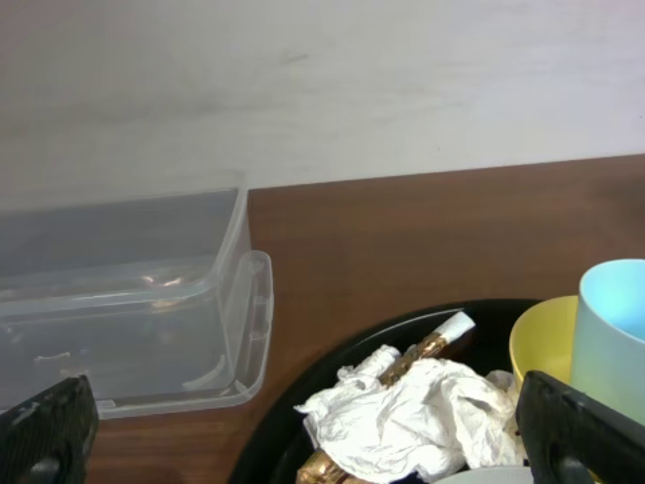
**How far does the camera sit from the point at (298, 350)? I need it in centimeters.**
33.8 cm

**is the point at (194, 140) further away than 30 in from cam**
no

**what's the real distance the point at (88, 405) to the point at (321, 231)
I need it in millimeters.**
409 mm

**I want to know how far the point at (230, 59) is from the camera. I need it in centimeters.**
54.4 cm

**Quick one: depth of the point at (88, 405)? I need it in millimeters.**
91 mm

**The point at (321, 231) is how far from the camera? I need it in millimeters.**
495 mm

